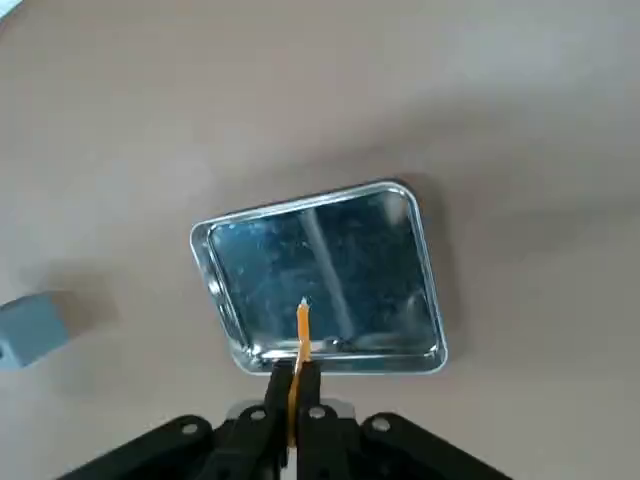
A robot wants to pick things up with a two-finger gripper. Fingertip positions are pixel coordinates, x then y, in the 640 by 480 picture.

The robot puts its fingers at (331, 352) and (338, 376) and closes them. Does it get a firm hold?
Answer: Yes

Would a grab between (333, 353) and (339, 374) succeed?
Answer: Yes

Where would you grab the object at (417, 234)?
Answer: [[269, 188], [283, 226]]

